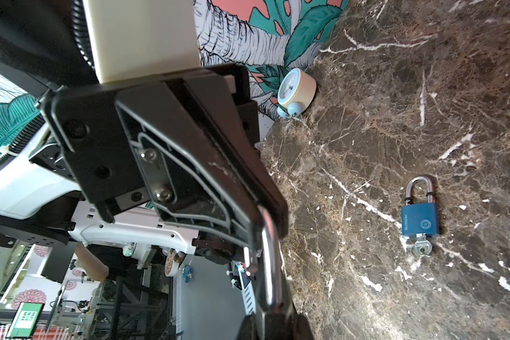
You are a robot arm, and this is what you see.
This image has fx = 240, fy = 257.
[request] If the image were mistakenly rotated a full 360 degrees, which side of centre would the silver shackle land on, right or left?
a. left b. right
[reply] b.
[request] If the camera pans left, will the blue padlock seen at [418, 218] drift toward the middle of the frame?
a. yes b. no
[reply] b.
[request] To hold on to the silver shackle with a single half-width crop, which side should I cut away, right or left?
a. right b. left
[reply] b.
